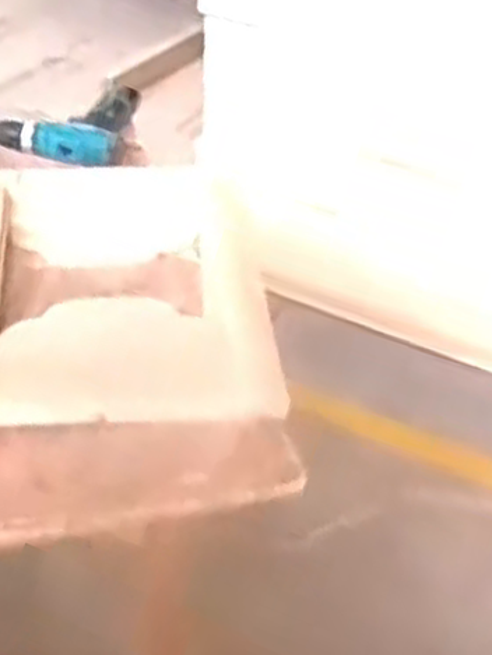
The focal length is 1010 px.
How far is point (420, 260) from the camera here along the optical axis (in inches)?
89.12

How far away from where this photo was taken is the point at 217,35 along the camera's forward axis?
2.124 meters

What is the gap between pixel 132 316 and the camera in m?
1.173

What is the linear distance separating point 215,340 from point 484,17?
1173 mm

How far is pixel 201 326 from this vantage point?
116.9cm

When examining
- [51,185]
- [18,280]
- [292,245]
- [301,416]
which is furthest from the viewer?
[292,245]

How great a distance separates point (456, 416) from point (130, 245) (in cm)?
108.7

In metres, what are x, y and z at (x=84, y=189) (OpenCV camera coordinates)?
(-0.221, -0.188, 1.368)

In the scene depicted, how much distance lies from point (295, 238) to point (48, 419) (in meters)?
1.362

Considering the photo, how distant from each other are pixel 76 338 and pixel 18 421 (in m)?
0.140

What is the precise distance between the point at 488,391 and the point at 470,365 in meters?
0.092

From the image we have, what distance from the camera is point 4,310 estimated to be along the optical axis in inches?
45.18

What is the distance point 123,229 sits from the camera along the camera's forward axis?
52.53 inches

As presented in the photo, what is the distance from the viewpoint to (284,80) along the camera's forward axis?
2.164 metres

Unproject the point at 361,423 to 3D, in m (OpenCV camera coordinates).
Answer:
(0.232, 0.199, 2.091)

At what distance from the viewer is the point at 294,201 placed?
2.282 metres

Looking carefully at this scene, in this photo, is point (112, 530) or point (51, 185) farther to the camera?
point (51, 185)

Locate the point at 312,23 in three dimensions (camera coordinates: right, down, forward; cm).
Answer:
(13.0, -61.5, 209.7)

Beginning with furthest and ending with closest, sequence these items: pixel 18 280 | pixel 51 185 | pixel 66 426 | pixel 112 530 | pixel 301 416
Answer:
pixel 301 416, pixel 51 185, pixel 18 280, pixel 66 426, pixel 112 530

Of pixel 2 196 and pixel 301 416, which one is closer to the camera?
pixel 2 196

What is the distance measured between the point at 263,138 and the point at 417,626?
1.059 m

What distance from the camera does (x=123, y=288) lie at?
1.236 meters

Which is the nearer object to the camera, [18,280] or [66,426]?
[66,426]
